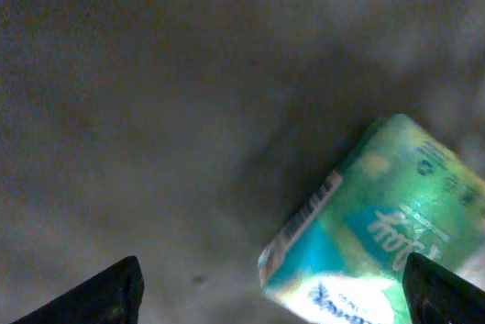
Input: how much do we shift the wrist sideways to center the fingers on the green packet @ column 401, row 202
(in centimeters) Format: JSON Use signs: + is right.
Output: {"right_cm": 4.0}
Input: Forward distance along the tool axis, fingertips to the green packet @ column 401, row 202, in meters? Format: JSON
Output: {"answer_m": 0.007}
